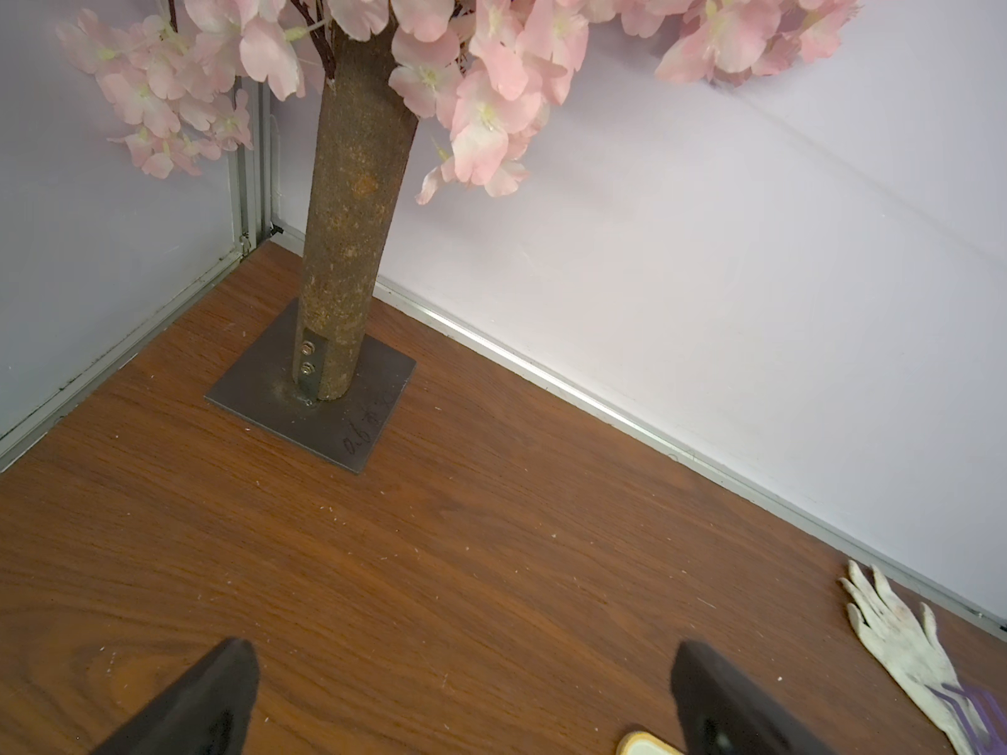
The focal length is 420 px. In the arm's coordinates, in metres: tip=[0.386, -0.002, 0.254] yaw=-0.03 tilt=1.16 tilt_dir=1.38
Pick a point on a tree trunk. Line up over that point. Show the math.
Tree trunk: pixel (367, 121)
Going straight down, the gripper lands at: (337, 717)
Gap right in the image ~ -0.051 m (measured in the arm's xy plane; from this camera angle, the point appears right of the landing spot)
Gap up in the image ~ 0.218 m
Image right, in the arm's axes = (cos(yaw), sin(yaw)) = (cos(-0.03), sin(-0.03)) = (1.000, -0.030)
Image up, in the arm's axes = (-sin(yaw), cos(yaw)) = (0.030, 1.000)
Move = gap right * image right + gap up * image up = -0.051 * (1.000, -0.030) + 0.218 * (0.030, 1.000) = (-0.044, 0.220) m
Goal = tip + move = (0.386, -0.002) + (-0.044, 0.220) = (0.342, 0.218) m
Distance to move = sqrt((-0.044)**2 + 0.220**2) = 0.224 m
Lined up before moving (within 0.02 m)? 0.224 >= 0.02, so no
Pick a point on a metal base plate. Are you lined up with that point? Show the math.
Metal base plate: pixel (333, 428)
Going straight down, the gripper lands at: (337, 717)
Gap right in the image ~ -0.037 m
Gap up in the image ~ 0.200 m
Image right, in the arm's axes = (cos(yaw), sin(yaw)) = (cos(-0.03), sin(-0.03)) = (1.000, -0.030)
Image up, in the arm's axes = (-sin(yaw), cos(yaw)) = (0.030, 1.000)
Move = gap right * image right + gap up * image up = -0.037 * (1.000, -0.030) + 0.200 * (0.030, 1.000) = (-0.031, 0.201) m
Goal = tip + move = (0.386, -0.002) + (-0.031, 0.201) = (0.355, 0.199) m
Distance to move = sqrt((-0.031)**2 + 0.201**2) = 0.203 m
Lined up (within 0.02 m)? 0.203 >= 0.02, so no
